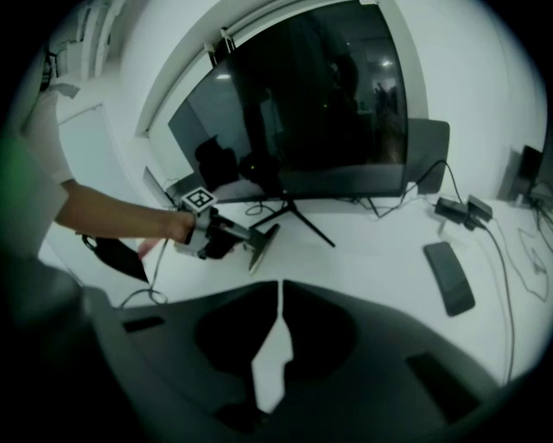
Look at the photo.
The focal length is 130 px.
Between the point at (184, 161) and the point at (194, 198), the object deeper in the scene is the point at (184, 161).
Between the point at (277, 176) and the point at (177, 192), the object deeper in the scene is the point at (177, 192).
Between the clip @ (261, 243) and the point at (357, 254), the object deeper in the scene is the clip @ (261, 243).
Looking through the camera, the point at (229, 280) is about 31 cm away.
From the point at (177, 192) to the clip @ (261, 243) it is 114 cm.
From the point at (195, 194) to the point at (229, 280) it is 24 cm.
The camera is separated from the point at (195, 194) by 28 cm.
